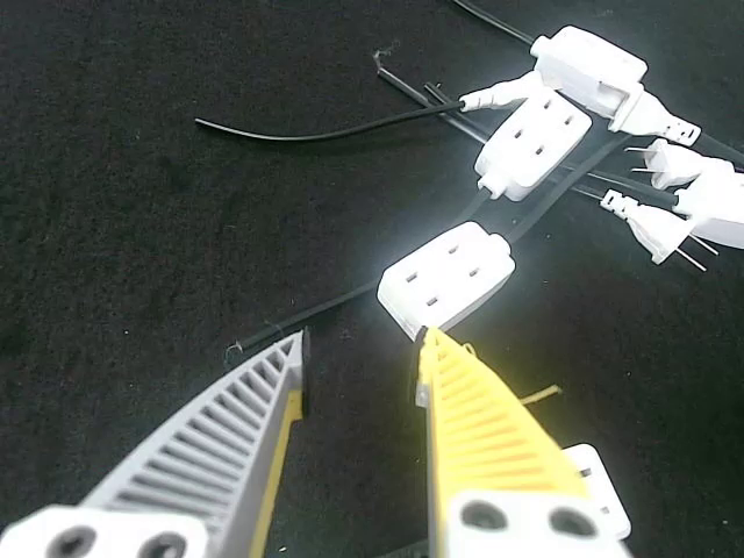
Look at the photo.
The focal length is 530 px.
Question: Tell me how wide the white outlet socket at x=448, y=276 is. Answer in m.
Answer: approximately 0.031 m

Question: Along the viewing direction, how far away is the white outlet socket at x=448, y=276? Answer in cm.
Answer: approximately 19.9 cm

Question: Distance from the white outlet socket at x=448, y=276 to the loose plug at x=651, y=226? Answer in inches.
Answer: approximately 4.1 in

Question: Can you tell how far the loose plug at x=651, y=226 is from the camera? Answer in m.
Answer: approximately 0.235 m

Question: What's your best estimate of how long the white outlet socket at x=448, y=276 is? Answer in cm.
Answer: approximately 5.6 cm

